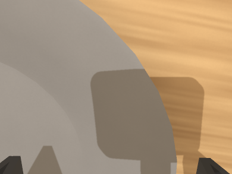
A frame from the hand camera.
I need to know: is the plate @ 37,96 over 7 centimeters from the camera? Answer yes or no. yes
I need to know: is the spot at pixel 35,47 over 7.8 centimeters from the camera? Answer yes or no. yes
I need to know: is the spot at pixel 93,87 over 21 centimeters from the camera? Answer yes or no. no
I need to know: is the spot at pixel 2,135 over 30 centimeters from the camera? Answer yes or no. no
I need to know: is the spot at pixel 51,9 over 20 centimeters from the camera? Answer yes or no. no
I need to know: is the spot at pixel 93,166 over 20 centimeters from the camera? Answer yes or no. no
